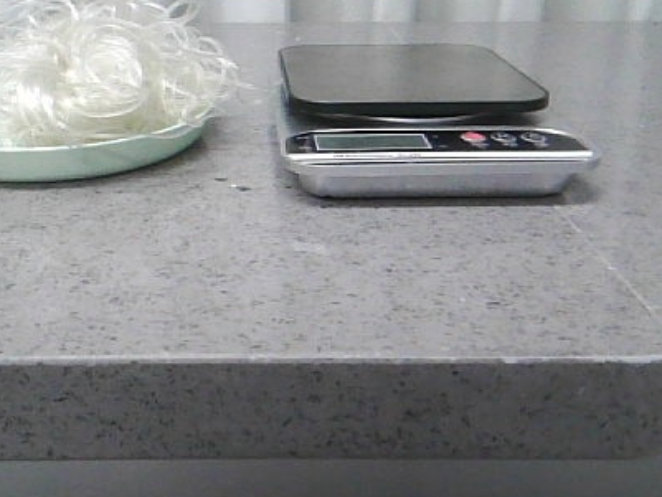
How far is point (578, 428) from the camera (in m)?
0.267
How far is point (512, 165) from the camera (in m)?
0.362
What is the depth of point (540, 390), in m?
0.262
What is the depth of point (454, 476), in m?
0.299
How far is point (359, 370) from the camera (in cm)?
25.8
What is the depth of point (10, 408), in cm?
26.5
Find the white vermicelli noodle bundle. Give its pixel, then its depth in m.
(127, 58), 0.396 m
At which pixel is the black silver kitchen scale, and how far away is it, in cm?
(364, 121), 42.0 cm
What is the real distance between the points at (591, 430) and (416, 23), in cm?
68.6
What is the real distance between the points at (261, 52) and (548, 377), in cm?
65.1
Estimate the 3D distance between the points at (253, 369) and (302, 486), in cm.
6.5
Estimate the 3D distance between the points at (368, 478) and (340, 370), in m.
0.062
